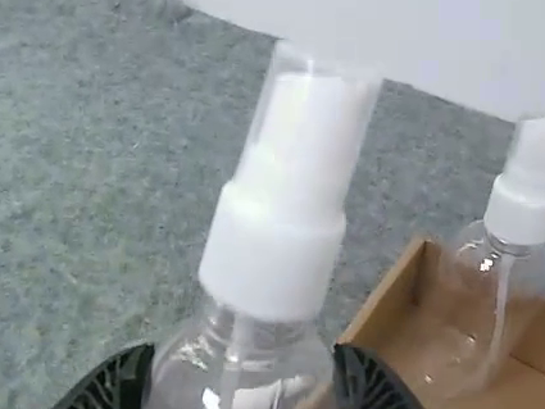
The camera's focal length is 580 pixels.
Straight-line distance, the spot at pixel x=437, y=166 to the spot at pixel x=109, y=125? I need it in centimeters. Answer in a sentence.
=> That's roughly 25.9 cm.
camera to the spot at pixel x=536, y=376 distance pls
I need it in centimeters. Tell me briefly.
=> Roughly 33.4 cm from the viewpoint.
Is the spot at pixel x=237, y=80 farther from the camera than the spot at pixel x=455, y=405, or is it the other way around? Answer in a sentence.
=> It's the spot at pixel x=237, y=80.
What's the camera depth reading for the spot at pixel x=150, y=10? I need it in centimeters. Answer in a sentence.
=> Its depth is about 57.5 cm.
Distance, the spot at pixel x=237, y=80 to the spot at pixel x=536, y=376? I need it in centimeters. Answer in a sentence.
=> They're about 32.7 cm apart.
